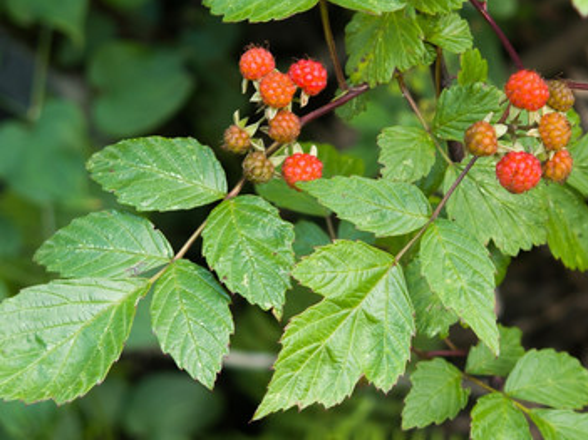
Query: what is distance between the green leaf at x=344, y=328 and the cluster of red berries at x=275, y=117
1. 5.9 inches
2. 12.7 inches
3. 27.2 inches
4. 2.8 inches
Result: 4
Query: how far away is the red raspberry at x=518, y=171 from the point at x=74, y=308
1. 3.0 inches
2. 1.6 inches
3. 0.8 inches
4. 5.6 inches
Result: 4
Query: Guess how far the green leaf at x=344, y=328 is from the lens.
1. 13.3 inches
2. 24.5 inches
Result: 1
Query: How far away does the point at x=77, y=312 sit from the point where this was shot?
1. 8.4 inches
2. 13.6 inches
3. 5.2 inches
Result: 2
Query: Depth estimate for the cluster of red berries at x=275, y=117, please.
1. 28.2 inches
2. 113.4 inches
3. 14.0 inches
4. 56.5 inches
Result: 3
